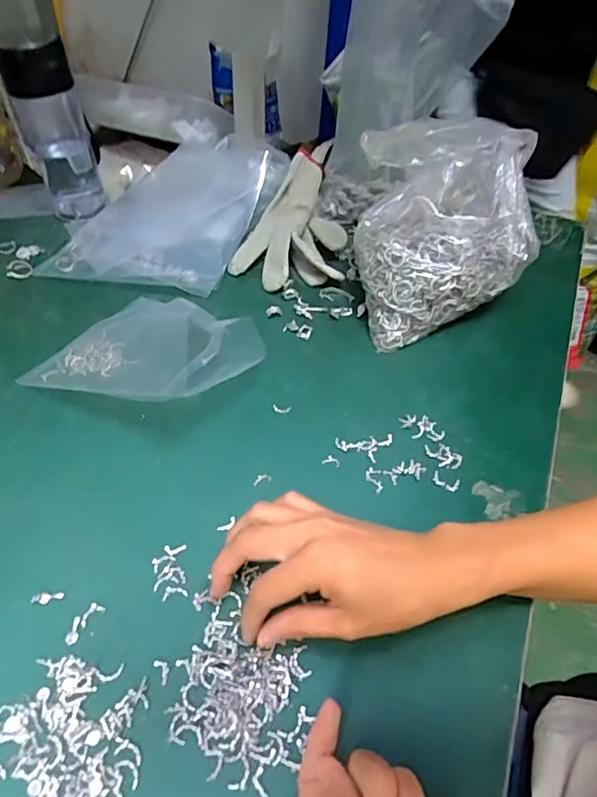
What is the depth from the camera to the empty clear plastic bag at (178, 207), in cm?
59.3
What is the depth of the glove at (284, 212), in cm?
58.8
